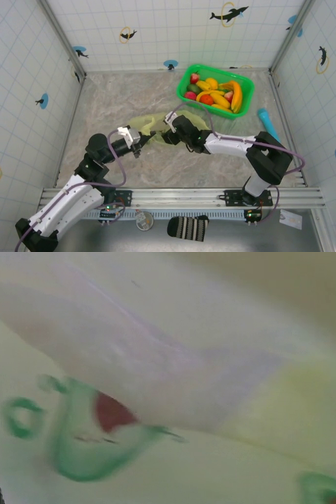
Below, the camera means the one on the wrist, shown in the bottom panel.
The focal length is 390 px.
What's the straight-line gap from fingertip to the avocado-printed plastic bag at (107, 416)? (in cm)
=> About 11.7 cm.
